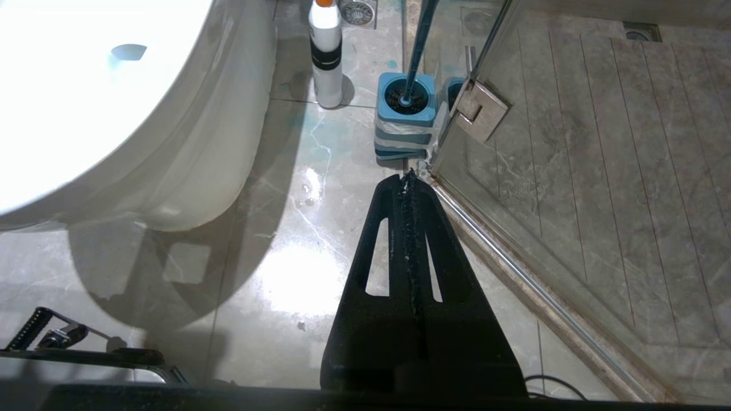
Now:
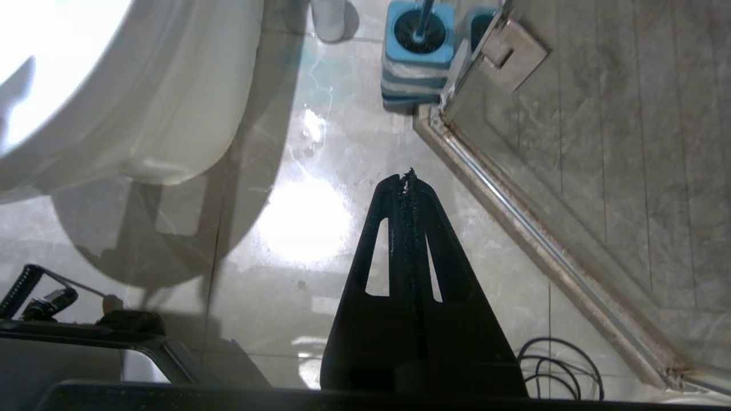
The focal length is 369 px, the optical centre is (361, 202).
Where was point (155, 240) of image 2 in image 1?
[162, 283]
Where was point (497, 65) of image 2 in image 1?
[470, 119]
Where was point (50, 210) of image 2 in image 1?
[67, 255]
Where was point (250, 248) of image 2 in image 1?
[253, 290]
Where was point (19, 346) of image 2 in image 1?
[38, 368]
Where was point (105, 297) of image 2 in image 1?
[109, 339]
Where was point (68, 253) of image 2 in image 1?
[79, 297]
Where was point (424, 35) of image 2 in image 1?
[410, 99]
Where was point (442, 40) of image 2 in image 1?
[426, 103]
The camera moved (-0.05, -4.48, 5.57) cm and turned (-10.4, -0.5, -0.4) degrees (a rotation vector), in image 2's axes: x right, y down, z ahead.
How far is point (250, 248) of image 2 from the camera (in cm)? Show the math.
In image 1: (253, 290)
Lens distortion: small
With the camera's turn undone = (253, 290) rotated by (10.4, 0.5, 0.4) degrees = (259, 221)
Disparity in y = 221 - 248 = -27 px
Pixels from centre = 221 - 202 = 19 px
Depth = (focal length * move down - pixels from centre * move ahead) / disparity = (369 * (-4.48) - 19 * 5.57) / (-27) = (-1653.12 - 105.83) / (-27) = -1758.95 / (-27) = 65.1 cm
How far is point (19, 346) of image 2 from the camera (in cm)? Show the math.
In image 1: (38, 368)
Lens distortion: small
With the camera's turn undone = (38, 368) rotated by (10.4, 0.5, 0.4) degrees = (62, 290)
Disparity in y = 290 - 346 = -56 px
Pixels from centre = 290 - 202 = 88 px
Depth = (focal length * move down - pixels from centre * move ahead) / disparity = (369 * (-4.48) - 88 * 5.57) / (-56) = (-1653.12 - 490.16) / (-56) = -2143.28 / (-56) = 38.3 cm
